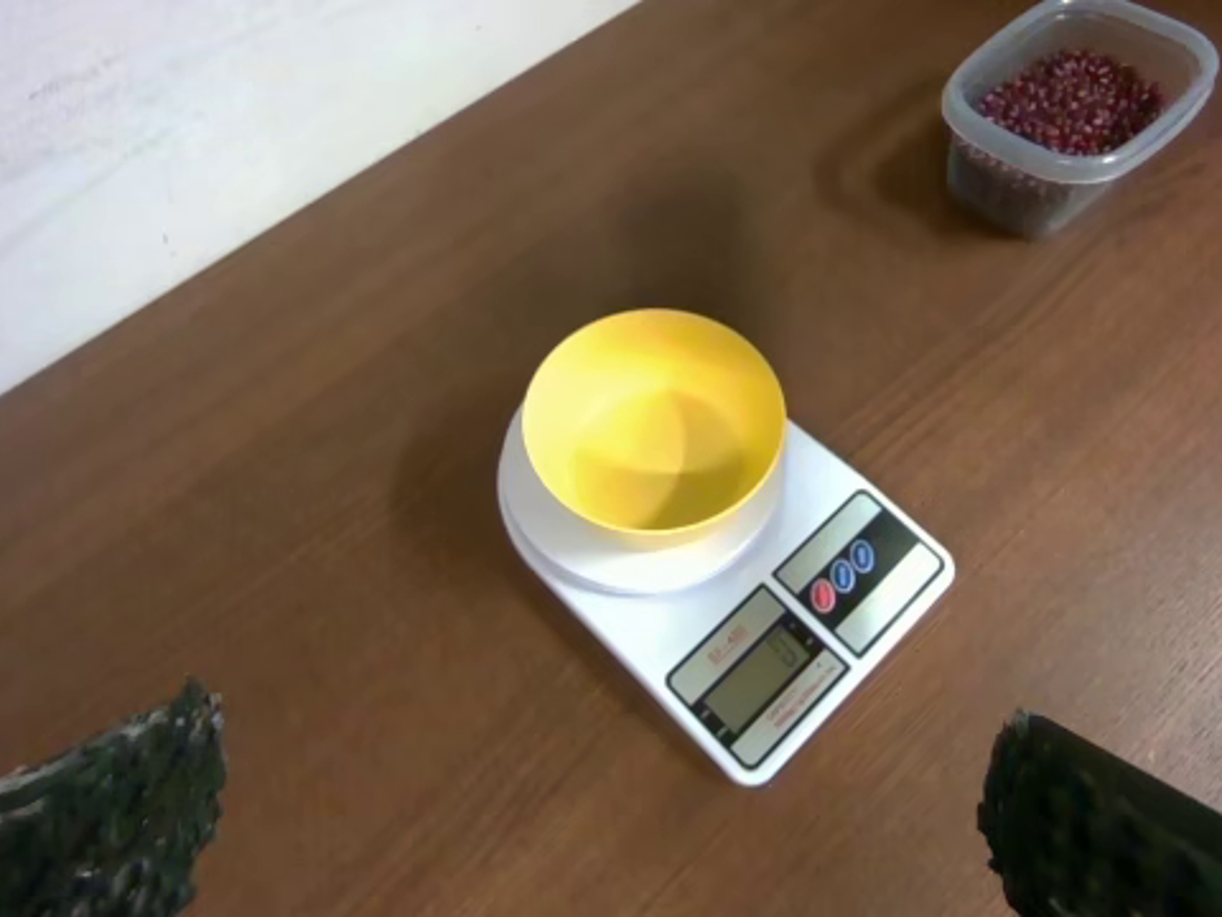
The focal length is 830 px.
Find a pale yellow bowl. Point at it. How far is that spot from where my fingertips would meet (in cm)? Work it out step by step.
Where the fingertips would meet: at (609, 752), depth ≈ 9.5 cm
Pale yellow bowl: at (653, 416), depth ≈ 42.5 cm
Ahead = object depth - fingertip depth = 42.5 - 9.5 = 33.0 cm
Right of the fingertips ≈ 1.9 cm
Down from the fingertips ≈ -5.6 cm
Total distance = √(ahead² + right² + down²) = √(33.0² + 1.9² + (-5.6)²) = 33.5 cm
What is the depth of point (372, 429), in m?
0.486
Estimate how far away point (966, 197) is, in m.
0.530
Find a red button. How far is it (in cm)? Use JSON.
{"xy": [823, 594], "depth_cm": 39.5}
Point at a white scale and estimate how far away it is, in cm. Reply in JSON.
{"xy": [749, 622], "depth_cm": 38.8}
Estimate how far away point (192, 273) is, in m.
0.558
